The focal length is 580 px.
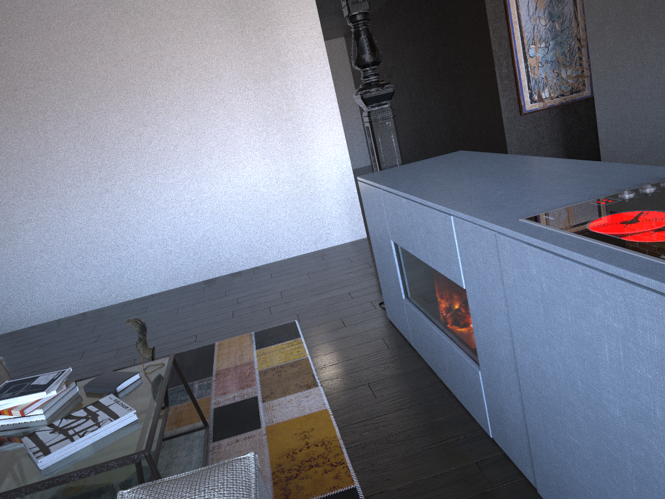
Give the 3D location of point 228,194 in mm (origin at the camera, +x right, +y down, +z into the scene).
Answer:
(-925, -520, 5110)

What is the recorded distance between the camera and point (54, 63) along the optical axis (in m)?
4.66

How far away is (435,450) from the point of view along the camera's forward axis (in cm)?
203

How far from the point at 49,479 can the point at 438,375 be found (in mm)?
1536

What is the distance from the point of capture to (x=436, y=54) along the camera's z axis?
6.57 meters

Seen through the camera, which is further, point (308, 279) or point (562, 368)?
point (308, 279)

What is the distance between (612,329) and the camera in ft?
3.59

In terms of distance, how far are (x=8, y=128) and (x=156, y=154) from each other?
117cm

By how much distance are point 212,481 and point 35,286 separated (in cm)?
464

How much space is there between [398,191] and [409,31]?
5545mm

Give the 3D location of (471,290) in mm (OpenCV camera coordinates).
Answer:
(439, 116, 1813)

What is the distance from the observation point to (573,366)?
50.5 inches

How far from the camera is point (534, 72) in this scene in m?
5.31

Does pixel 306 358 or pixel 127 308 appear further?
pixel 127 308

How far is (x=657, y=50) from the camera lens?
12.7 ft

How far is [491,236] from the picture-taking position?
60.9 inches

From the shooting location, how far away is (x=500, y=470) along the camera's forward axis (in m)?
1.86

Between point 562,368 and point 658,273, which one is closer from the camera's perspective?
point 658,273

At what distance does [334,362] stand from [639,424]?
1.94 metres

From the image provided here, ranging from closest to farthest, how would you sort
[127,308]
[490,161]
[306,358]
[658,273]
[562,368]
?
[658,273] → [562,368] → [490,161] → [306,358] → [127,308]

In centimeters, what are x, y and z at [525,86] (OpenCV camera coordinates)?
(179, -155, 533)

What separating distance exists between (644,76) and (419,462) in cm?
342

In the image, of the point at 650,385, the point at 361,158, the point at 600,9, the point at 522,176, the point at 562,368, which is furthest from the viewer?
the point at 361,158
